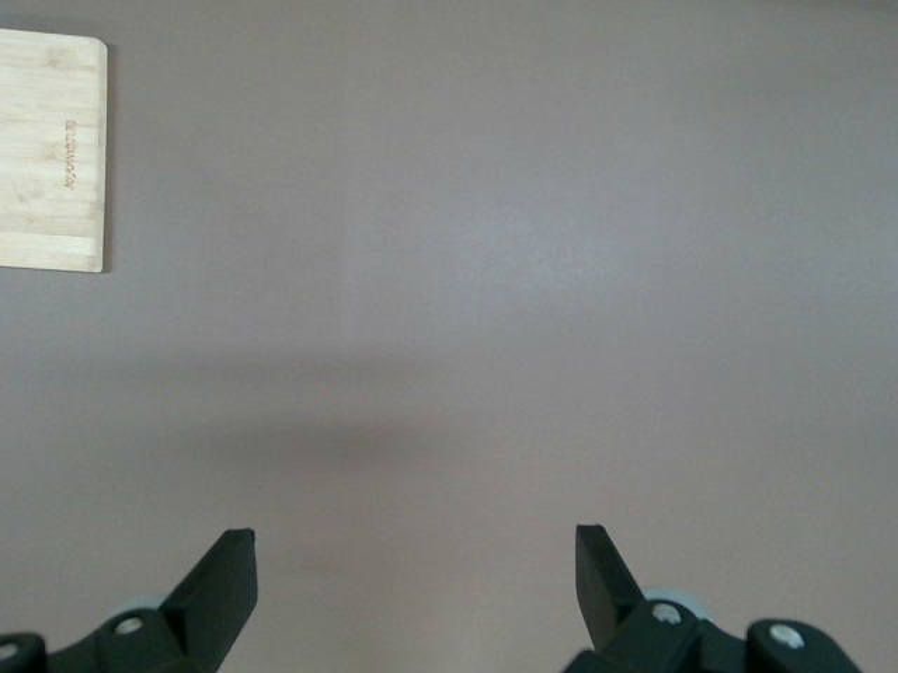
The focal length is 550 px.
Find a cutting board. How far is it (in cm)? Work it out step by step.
Location: (51, 73)
Edge pixels: (53, 35), (53, 268)
Span in the image = 268 - 35 = 233 px
True span ≈ 23.8 cm
Depth = focal length × true span / span in the image = 550 × 23.8 / 233 = 56.2 cm
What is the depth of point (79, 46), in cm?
55.5
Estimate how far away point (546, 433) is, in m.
0.608
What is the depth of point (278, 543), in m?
0.612
